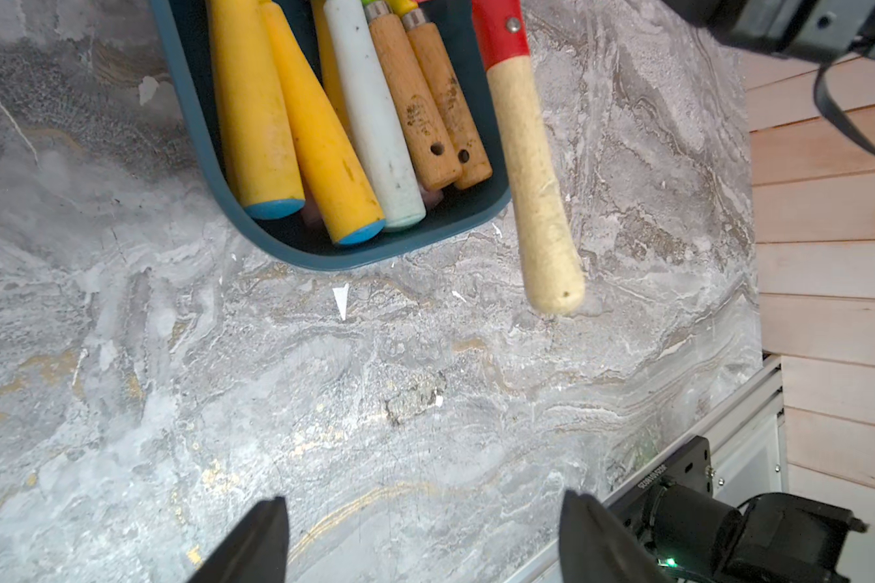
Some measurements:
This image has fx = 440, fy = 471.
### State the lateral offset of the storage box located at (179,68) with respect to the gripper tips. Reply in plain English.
0.080 m left, approximately.

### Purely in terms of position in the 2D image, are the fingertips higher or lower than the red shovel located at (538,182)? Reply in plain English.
In the 2D image, the fingertips appear lower than the red shovel located at (538,182).

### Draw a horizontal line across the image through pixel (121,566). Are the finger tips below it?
No.

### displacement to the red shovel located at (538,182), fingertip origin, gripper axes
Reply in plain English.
Should be 0.036 m right, 0.047 m up and 0.072 m forward.

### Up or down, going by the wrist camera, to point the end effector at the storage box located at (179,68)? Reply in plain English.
Go up.

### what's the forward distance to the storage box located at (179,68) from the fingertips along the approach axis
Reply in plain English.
Still 0.094 m.

